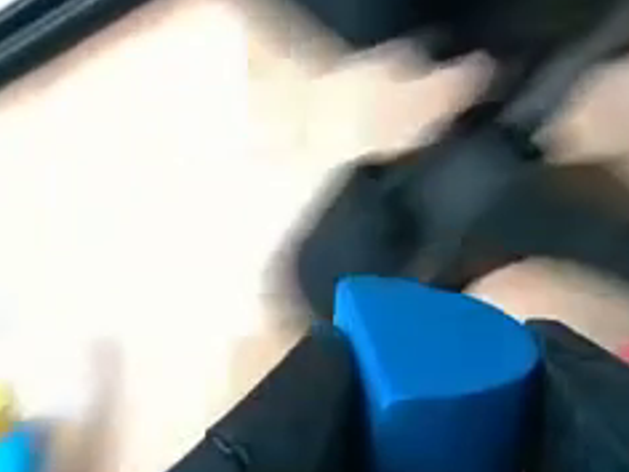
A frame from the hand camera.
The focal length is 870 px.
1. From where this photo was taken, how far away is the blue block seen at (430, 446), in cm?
8.5 cm
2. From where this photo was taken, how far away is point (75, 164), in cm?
51.4 cm
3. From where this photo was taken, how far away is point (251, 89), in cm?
44.8 cm
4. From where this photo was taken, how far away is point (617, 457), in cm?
7.0 cm
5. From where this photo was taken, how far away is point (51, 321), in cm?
44.0 cm
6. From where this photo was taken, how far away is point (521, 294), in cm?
28.9 cm
